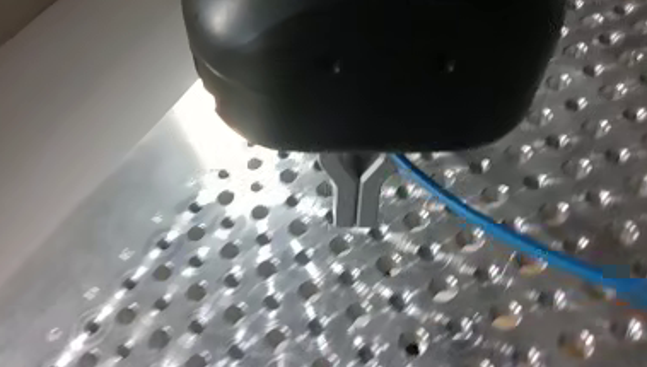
What is the depth value of point column 87, row 272?
Its depth is about 21.5 cm.
What is the depth value of point column 355, row 359?
Its depth is about 16.0 cm.
What is the depth value of point column 14, row 123?
Its depth is about 167.4 cm.
What is the depth value of point column 70, row 251?
Its depth is about 22.6 cm.
What is the depth value of point column 134, row 98?
Its depth is about 156.4 cm.
What is the depth value of point column 591, row 238?
Its depth is about 16.5 cm.
